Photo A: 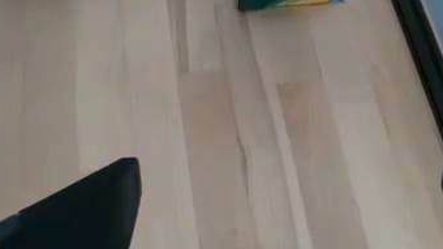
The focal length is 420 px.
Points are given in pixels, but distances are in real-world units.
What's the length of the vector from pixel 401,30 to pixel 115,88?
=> 30.0 cm
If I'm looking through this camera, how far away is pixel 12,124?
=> 39.9 cm
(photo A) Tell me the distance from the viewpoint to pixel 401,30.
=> 43.5 cm
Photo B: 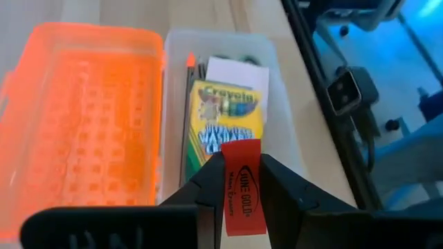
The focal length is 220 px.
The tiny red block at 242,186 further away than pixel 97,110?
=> No
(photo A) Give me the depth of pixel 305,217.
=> 36.8 cm
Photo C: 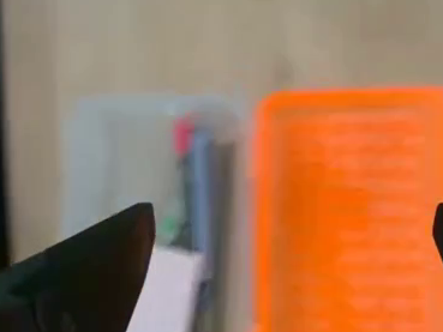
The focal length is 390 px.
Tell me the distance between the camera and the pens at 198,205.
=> 28.3 cm
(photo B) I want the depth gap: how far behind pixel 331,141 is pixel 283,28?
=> 7.6 cm
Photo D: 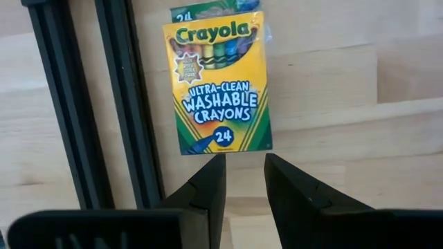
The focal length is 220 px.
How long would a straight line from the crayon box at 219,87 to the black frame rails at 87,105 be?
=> 12.8 cm
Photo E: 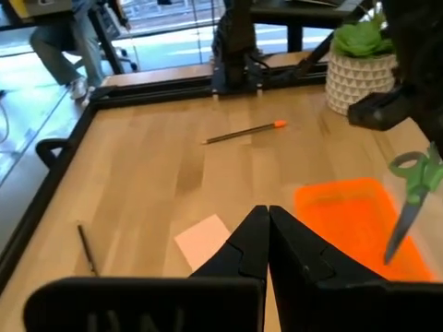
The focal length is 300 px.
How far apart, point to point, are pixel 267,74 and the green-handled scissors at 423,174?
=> 51.7 cm
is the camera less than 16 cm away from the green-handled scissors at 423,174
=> No
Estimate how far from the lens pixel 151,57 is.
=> 290.3 cm
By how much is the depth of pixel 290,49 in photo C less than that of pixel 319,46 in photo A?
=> 13.7 cm
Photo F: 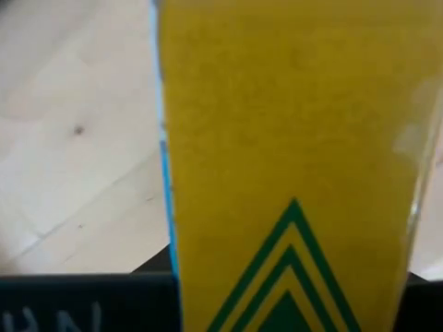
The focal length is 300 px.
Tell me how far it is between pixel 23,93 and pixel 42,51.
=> 2.3 cm
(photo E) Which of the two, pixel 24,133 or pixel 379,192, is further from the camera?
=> Pixel 24,133
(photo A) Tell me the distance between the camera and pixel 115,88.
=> 41.2 cm
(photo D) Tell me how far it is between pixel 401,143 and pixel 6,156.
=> 37.4 cm
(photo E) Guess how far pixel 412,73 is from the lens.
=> 26.4 cm
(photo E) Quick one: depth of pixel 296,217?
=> 46.1 cm
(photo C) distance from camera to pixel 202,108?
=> 29.6 cm
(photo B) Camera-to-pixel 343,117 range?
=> 27.6 cm
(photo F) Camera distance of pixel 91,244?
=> 16.7 cm
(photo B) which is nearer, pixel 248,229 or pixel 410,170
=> Pixel 248,229
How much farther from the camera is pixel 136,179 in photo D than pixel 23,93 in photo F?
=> 4.6 cm
